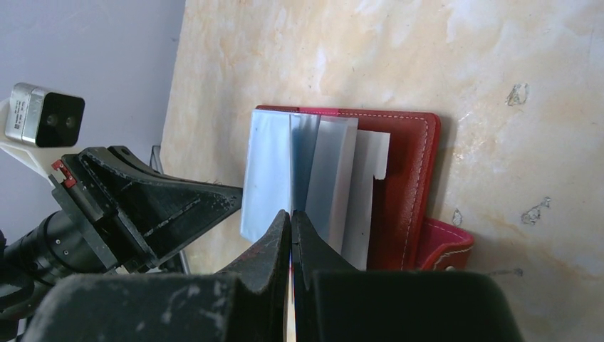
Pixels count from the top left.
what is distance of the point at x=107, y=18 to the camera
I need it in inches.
17.4in, roughly.
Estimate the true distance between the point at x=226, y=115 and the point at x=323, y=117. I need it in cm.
It comes to 16.8cm.
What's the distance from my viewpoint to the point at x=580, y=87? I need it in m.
The point at x=580, y=87 sits about 0.088m away.
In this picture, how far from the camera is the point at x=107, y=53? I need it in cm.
Approximately 46.8cm.
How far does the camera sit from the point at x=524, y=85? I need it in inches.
Roughly 3.9in.
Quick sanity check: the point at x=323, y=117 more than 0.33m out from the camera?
No
